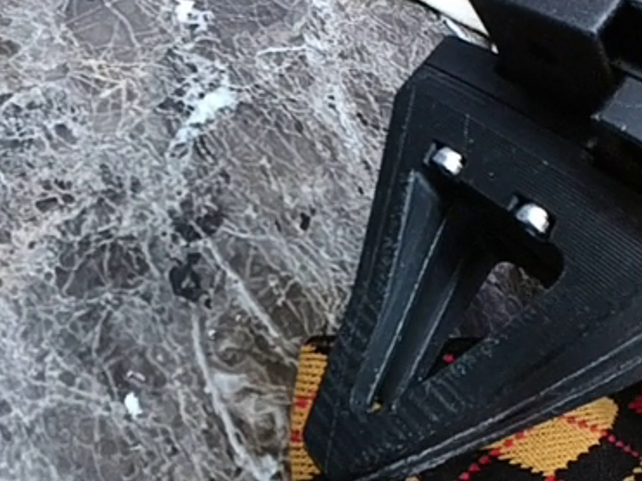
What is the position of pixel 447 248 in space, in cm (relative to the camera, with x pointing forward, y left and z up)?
(12.0, -2.6, -0.2)

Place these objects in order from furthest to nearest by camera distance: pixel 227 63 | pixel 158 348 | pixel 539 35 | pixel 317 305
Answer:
pixel 227 63
pixel 317 305
pixel 158 348
pixel 539 35

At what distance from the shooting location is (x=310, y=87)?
18.8cm

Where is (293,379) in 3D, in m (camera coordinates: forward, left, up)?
(0.137, 0.006, -0.033)

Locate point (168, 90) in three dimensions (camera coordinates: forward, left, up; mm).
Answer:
(167, 44, 44)

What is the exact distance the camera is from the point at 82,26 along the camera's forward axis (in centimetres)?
16.8

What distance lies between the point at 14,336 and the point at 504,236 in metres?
0.11

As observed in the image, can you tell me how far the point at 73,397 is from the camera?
0.382ft

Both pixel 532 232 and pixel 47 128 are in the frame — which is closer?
pixel 532 232

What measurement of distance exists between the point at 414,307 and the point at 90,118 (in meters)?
0.10

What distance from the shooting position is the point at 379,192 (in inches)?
4.50

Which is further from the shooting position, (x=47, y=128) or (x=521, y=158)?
(x=47, y=128)

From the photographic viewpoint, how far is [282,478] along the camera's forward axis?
0.12 meters

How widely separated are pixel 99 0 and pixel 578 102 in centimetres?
15.5

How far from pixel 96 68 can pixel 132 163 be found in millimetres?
37

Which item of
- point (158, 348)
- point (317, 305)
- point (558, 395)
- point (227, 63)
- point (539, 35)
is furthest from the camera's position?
point (227, 63)

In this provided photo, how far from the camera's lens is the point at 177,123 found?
0.532ft

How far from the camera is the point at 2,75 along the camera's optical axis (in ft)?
0.49

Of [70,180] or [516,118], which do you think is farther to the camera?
[70,180]

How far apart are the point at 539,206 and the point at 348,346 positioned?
4.6 cm

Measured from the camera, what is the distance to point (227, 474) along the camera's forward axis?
121 millimetres

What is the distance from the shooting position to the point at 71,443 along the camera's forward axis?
11.2cm

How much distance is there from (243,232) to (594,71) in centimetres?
9.8
